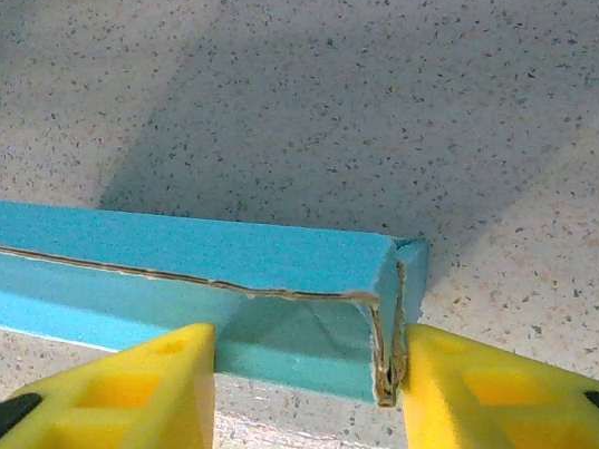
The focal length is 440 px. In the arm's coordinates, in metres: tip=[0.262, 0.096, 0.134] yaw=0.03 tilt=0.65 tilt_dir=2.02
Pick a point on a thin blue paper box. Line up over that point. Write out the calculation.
Thin blue paper box: at (309, 306)
Spot straight below the gripper: (309, 348)
Offset right in the picture ≈ 0.004 m
Offset up in the picture ≈ 0.011 m
Picture right, in the arm's axes = (cos(yaw), sin(yaw)) = (cos(0.03), sin(0.03)) = (1.000, 0.030)
Picture up, in the arm's axes = (-sin(yaw), cos(yaw)) = (-0.030, 1.000)
Move = offset right · picture right + offset up · picture up = 0.004 · (1.000, 0.030) + 0.011 · (-0.030, 1.000) = (0.004, 0.011) m
New position = tip + move = (0.262, 0.096) + (0.004, 0.011) = (0.266, 0.107) m
Length of the move = √(0.004² + 0.011²) = 0.012 m
Lined up to begin with (within 0.02 m)? 0.012 < 0.02, so yes
